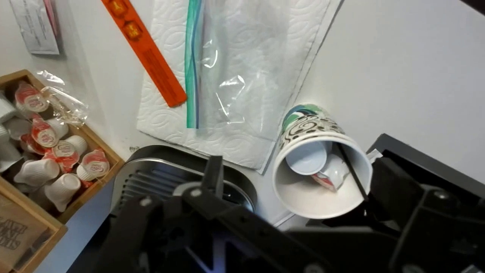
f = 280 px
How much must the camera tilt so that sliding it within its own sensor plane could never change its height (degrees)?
27 degrees
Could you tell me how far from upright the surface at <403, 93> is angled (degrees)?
90 degrees
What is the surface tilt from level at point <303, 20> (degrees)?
1 degree
